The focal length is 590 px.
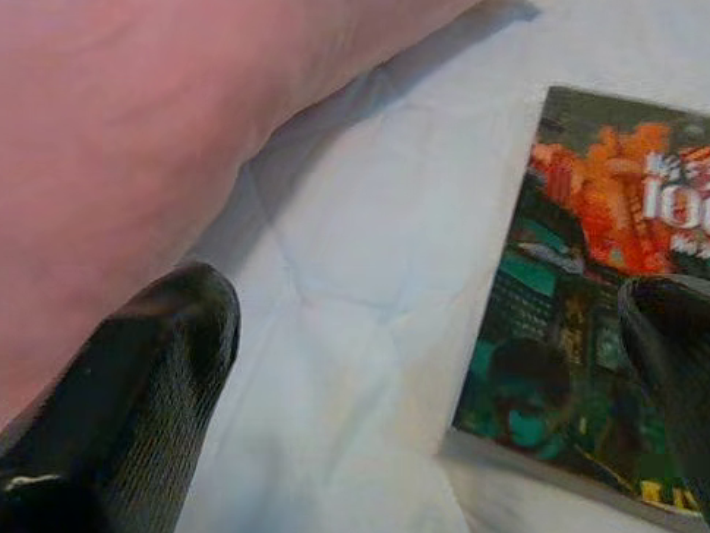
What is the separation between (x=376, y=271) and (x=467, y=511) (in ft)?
0.30

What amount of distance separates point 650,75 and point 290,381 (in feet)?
0.86

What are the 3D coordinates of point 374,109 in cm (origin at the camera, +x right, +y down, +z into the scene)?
(1.0, -7.9, 29.2)

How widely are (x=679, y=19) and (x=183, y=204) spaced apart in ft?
1.12

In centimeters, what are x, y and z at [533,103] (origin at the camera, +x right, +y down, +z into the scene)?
(9.3, -8.5, 29.8)

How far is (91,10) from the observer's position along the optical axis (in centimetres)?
19.1

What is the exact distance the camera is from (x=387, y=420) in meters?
0.21

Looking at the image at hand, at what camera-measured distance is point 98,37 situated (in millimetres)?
191

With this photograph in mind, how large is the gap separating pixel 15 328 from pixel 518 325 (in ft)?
0.55

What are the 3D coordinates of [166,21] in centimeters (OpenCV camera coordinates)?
(-6.3, -8.3, 19.7)

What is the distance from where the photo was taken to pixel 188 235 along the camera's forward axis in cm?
20.9

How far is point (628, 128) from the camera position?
278 mm

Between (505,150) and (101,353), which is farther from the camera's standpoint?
(505,150)

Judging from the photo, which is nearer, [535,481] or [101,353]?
[101,353]

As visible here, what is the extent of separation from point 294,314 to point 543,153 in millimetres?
138

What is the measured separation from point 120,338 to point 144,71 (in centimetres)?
14.6

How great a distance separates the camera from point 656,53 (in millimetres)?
334

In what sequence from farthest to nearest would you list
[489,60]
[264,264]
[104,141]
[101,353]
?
[489,60]
[264,264]
[104,141]
[101,353]

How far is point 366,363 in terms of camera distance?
219mm

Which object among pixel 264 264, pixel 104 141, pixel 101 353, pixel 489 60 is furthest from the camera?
pixel 489 60

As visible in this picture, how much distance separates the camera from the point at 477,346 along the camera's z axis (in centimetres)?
21.7

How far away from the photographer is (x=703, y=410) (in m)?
0.08

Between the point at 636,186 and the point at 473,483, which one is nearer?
the point at 473,483
